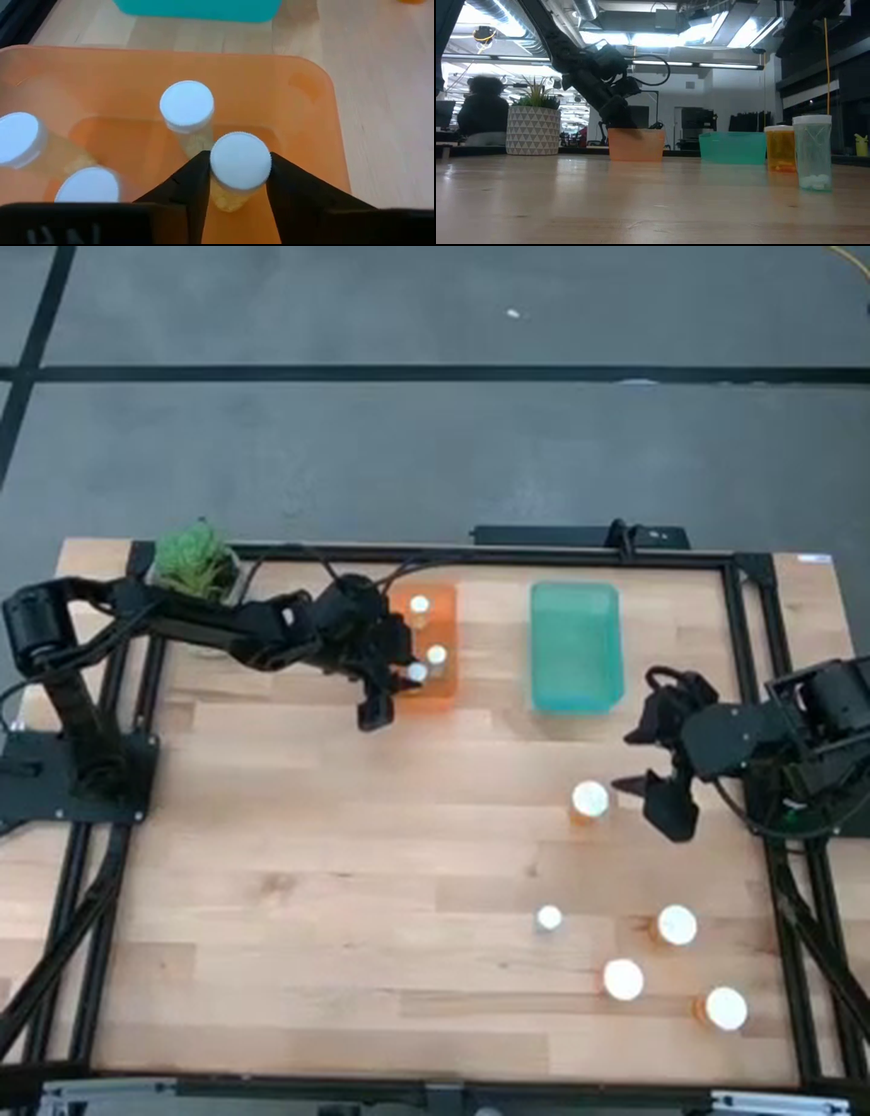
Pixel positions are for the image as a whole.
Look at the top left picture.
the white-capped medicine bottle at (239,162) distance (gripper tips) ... 2.0 centimetres
